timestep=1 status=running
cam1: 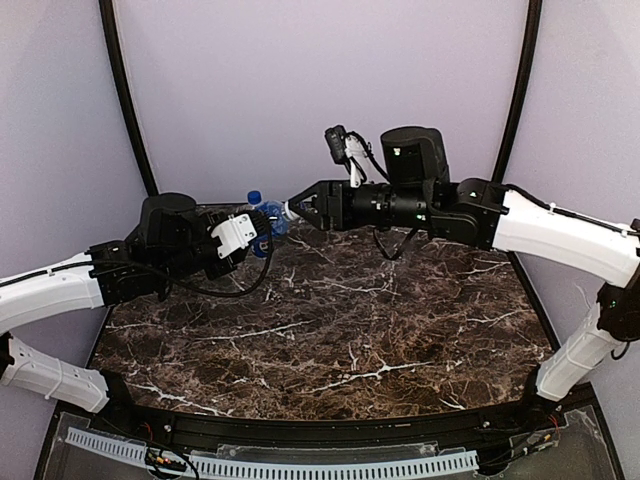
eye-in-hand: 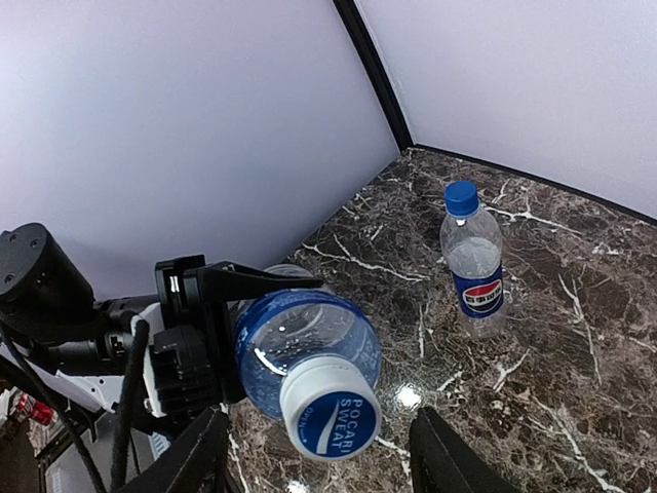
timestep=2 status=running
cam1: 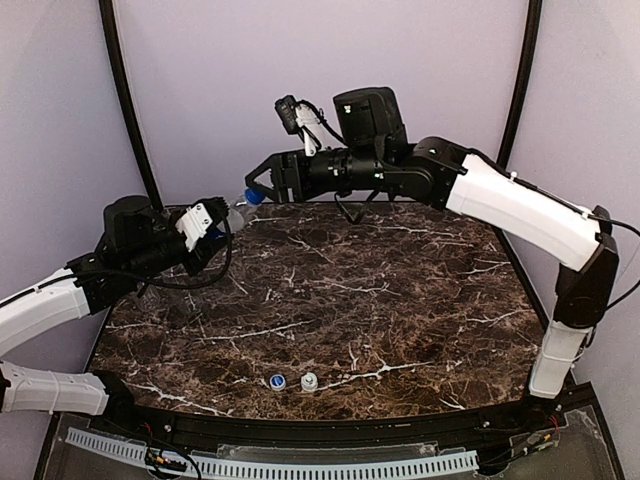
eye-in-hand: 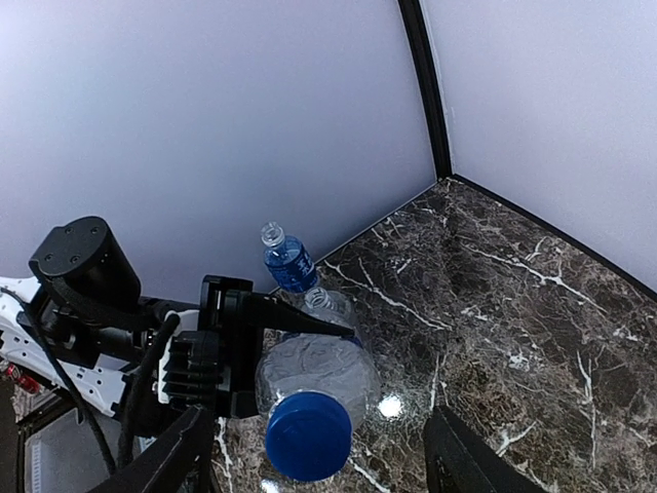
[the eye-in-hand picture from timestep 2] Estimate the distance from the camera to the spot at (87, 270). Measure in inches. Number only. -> 7.3
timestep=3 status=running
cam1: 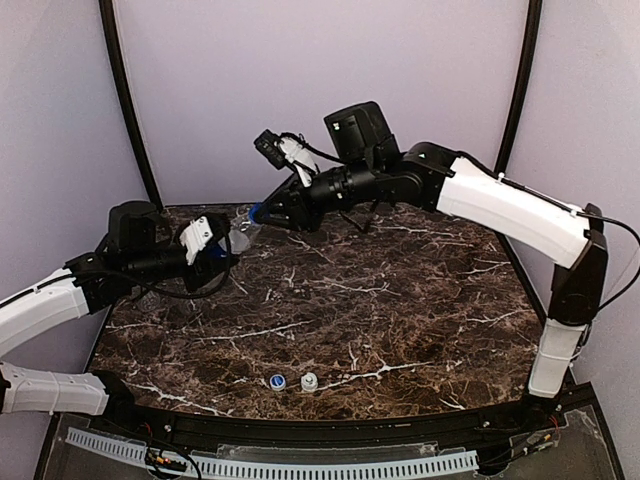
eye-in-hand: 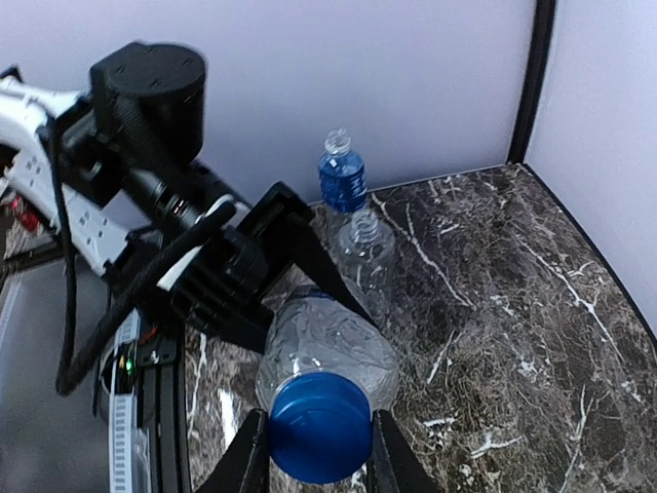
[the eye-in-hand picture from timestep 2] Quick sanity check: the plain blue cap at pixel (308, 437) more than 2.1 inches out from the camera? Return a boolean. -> true
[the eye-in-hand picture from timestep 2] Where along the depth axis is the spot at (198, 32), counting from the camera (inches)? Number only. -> 17.3
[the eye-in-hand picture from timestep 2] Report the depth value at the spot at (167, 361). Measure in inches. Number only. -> 5.6
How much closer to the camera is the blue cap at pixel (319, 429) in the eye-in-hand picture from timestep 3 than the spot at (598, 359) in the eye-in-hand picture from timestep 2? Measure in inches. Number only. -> 11.2
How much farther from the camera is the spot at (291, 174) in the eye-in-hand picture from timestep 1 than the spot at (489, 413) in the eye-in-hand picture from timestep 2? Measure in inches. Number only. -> 12.9
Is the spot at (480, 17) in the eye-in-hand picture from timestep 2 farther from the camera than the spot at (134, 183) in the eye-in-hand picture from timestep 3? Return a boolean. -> true
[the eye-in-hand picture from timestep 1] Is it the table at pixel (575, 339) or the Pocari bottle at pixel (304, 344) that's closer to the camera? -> Pocari bottle
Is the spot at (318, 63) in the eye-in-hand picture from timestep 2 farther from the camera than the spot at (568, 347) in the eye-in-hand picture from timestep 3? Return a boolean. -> true
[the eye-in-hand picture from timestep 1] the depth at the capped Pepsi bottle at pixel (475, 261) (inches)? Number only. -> 12.4
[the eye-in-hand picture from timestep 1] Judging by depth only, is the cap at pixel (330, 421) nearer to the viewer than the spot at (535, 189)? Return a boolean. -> true
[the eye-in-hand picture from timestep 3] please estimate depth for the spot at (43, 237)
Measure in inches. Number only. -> 27.1
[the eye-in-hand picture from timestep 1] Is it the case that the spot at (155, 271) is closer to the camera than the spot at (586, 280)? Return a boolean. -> true
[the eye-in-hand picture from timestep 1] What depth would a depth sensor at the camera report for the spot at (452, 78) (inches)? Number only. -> 23.0
